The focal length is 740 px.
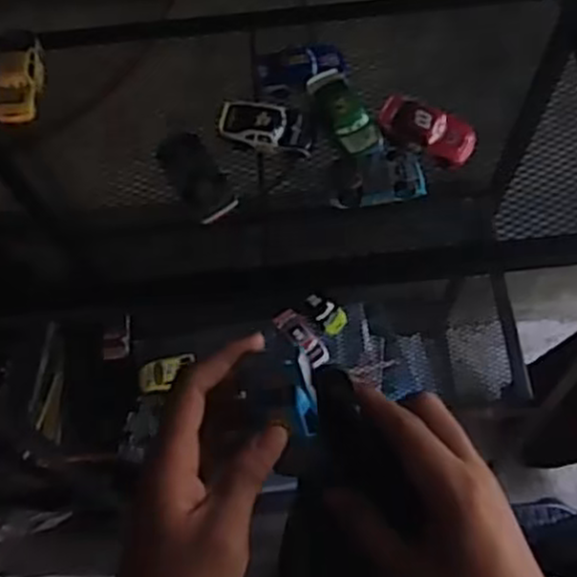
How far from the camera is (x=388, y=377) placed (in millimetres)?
1206

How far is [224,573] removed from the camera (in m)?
0.347

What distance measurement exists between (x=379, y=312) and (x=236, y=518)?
0.917 metres

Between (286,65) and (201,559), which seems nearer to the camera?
(201,559)

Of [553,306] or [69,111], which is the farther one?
[553,306]

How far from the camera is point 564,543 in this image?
31.72 inches

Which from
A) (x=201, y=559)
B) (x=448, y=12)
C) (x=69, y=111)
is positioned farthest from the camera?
(x=69, y=111)

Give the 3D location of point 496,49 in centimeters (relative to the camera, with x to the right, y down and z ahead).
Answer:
(21.3, -24.5, 73.8)

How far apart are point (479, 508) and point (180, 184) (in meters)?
0.299

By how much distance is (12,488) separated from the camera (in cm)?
89.1

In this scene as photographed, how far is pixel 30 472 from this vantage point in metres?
0.920

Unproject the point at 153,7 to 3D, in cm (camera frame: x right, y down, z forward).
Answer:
(-11.5, -23.9, 61.6)

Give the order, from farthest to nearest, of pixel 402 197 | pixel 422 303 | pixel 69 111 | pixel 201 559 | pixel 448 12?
pixel 422 303 → pixel 69 111 → pixel 448 12 → pixel 402 197 → pixel 201 559

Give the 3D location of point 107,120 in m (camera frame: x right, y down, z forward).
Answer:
(-0.187, -0.174, 0.760)

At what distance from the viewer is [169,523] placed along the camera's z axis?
34.5 centimetres

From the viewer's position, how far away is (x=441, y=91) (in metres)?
0.775

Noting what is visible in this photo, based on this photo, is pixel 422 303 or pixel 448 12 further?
pixel 422 303

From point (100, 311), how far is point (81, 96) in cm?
35.9

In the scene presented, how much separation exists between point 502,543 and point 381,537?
0.059m

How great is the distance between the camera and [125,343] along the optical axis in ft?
2.935

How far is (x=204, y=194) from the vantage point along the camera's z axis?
532 mm

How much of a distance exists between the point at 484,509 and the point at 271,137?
302mm

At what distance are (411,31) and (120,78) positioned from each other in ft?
0.928
